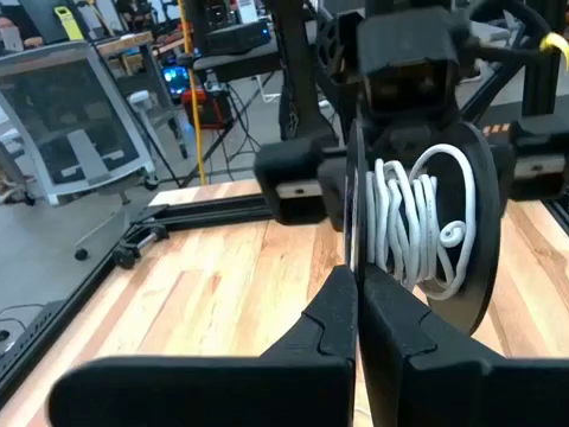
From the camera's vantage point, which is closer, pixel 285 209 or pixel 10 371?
pixel 285 209

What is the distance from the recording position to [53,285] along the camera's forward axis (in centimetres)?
221.5

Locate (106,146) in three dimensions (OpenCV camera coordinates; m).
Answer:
(-0.948, -0.358, 2.146)

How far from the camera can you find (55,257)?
97.87 inches

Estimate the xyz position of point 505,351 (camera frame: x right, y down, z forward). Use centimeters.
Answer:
(23.5, 14.7, 38.4)

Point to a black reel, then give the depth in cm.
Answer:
(483, 256), 11.2 cm

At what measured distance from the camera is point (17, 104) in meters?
1.958

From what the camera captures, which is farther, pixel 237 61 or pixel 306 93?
pixel 237 61

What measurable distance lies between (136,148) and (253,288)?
6.071ft

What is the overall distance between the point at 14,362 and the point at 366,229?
59.8 centimetres

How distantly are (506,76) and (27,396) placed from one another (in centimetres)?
77.5

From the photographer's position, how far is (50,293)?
2.142 m

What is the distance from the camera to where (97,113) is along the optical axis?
2097 mm

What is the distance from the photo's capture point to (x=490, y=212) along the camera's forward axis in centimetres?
11.1

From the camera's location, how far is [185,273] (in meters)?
0.654

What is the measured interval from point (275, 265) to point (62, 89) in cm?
191.2

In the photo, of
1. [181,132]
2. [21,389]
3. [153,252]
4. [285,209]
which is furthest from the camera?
[181,132]

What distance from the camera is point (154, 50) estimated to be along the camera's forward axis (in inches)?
129.83
